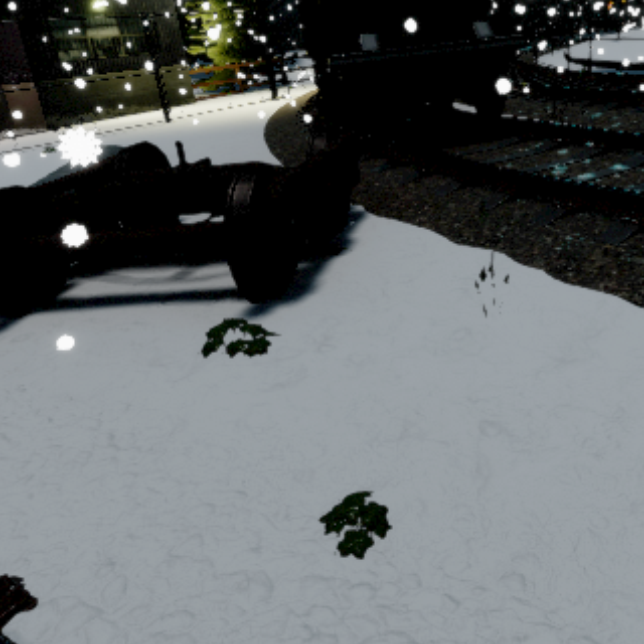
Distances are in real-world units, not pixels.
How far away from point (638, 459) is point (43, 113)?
925 inches

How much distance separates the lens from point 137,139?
16.5 m

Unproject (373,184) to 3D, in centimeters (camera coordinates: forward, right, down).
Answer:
(783, 66, -173)

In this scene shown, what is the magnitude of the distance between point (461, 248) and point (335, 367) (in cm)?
206

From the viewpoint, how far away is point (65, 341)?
3697 millimetres

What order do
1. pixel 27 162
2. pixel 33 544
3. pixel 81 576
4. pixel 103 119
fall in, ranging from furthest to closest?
pixel 103 119 → pixel 27 162 → pixel 33 544 → pixel 81 576

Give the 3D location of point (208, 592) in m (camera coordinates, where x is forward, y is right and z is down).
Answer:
(2.40, -0.34, 0.87)

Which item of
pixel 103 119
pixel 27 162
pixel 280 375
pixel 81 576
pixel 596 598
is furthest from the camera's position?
pixel 103 119

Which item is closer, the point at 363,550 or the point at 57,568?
the point at 363,550

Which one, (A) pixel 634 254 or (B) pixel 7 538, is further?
(A) pixel 634 254

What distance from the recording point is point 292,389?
371 centimetres

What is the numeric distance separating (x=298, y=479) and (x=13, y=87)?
23.9 meters

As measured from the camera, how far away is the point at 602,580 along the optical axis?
2.14 metres

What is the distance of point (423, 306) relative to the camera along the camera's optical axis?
173 inches

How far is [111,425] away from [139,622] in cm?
156

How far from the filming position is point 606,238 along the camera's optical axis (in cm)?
464

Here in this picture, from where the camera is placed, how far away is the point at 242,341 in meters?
4.21

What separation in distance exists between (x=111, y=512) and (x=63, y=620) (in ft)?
1.89

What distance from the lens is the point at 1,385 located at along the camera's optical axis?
4.47m

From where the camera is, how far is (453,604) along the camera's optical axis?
2163 mm

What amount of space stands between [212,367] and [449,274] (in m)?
1.85

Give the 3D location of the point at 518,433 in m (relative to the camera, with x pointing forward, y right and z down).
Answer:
(2.93, 0.91, 0.50)
